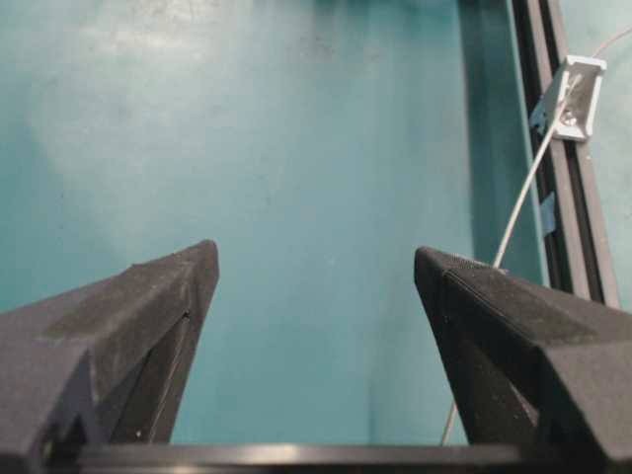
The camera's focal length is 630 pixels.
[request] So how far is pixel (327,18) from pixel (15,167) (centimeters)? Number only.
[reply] 20.1
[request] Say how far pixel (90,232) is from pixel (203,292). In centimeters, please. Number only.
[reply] 15.1
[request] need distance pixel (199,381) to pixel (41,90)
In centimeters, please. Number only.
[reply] 18.0
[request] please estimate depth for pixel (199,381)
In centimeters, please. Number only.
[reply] 25.1
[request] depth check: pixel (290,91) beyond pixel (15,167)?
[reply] Yes.
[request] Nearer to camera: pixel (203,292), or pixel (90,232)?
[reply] pixel (203,292)
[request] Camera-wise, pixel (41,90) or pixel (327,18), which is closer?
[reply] pixel (41,90)
